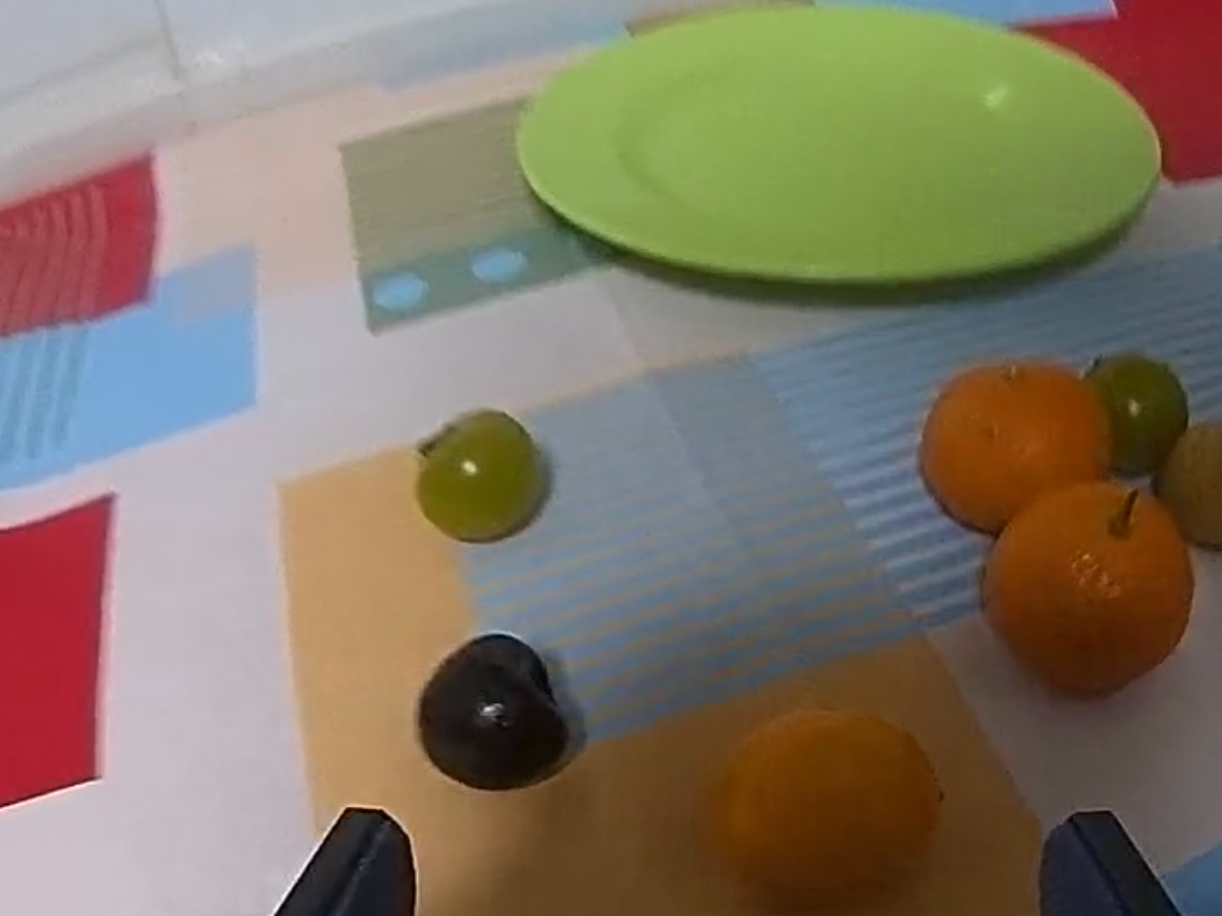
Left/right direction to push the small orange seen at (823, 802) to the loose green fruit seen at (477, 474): left.
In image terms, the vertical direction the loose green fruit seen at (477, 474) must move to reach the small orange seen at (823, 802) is down.
